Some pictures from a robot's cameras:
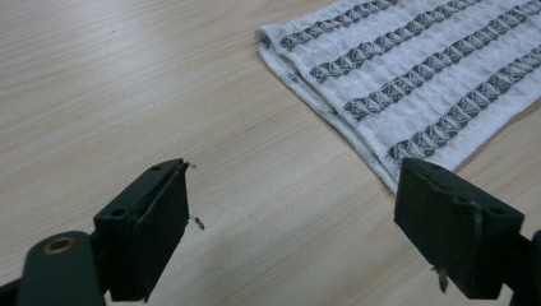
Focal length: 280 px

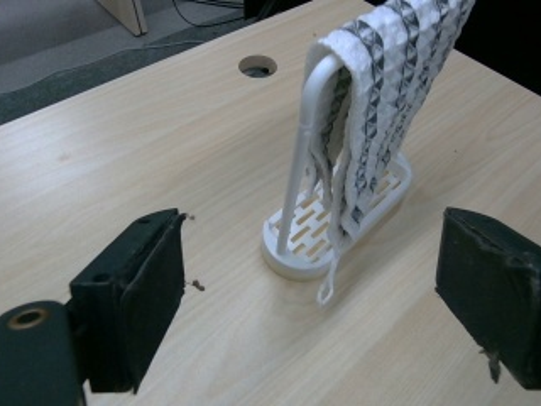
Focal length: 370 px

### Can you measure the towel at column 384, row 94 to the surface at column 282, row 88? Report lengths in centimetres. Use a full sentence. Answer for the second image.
The Euclidean distance from the towel at column 384, row 94 to the surface at column 282, row 88 measures 27.8 cm.

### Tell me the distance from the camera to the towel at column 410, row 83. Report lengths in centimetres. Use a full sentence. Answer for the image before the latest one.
The camera sees the towel at column 410, row 83 at a depth of 17.2 cm.

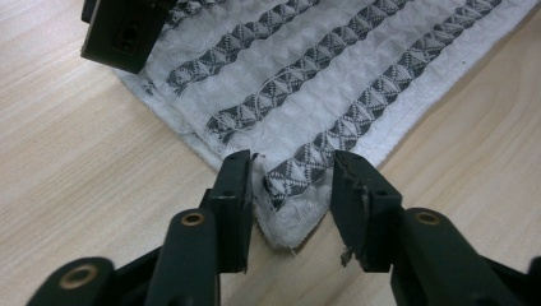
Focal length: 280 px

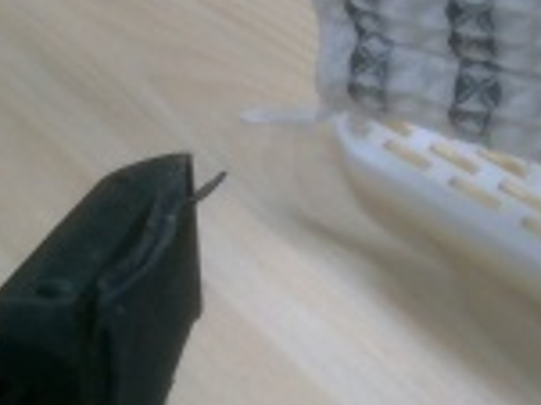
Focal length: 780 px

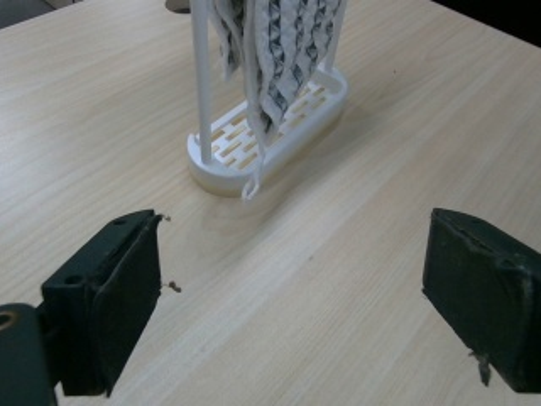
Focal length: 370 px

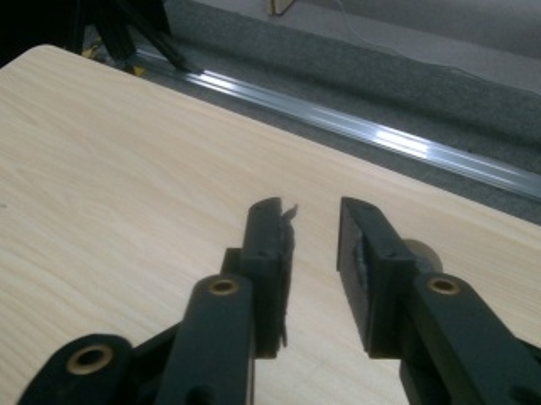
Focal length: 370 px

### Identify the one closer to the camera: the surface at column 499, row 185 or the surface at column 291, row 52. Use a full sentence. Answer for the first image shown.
Of the surface at column 291, row 52 and the surface at column 499, row 185, the one nearer the lens is the surface at column 499, row 185.

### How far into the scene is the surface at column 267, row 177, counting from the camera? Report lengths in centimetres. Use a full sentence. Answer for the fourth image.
The surface at column 267, row 177 lies at roughly 31.7 cm from the camera.

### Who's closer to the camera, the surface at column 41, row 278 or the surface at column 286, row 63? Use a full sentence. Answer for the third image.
Of the surface at column 41, row 278 and the surface at column 286, row 63, the one in front from the camera's view is the surface at column 41, row 278.

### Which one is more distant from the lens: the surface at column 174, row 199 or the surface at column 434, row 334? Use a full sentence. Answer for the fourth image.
From the camera's viewpoint, the farther of the surface at column 174, row 199 and the surface at column 434, row 334 is the surface at column 434, row 334.

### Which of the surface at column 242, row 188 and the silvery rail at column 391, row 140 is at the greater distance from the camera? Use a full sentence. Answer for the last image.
Measured from the camera, the farther of the surface at column 242, row 188 and the silvery rail at column 391, row 140 is the silvery rail at column 391, row 140.

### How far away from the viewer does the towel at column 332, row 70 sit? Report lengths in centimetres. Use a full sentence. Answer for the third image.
Measured from the camera, the towel at column 332, row 70 is 13.1 cm away.

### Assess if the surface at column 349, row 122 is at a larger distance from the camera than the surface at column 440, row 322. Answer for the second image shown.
No.

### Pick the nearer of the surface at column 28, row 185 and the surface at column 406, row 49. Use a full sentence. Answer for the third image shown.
Between the surface at column 28, row 185 and the surface at column 406, row 49, the one closer to the camera is the surface at column 28, row 185.

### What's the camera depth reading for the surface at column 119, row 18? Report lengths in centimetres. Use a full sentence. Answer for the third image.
By my estimate, the surface at column 119, row 18 is 10.2 cm from the camera.

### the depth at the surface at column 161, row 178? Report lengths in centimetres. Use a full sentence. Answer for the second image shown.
Looking through the camera, the surface at column 161, row 178 is about 35.7 cm away.

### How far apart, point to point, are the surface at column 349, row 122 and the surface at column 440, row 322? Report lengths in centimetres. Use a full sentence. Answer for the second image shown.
The real-world distance between the surface at column 349, row 122 and the surface at column 440, row 322 is approximately 19.9 cm.

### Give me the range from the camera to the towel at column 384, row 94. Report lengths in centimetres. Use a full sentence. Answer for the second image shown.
The depth at the towel at column 384, row 94 is 18.1 cm.

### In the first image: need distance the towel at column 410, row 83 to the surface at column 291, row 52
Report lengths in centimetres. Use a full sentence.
The real-world distance between the towel at column 410, row 83 and the surface at column 291, row 52 is approximately 7.8 cm.

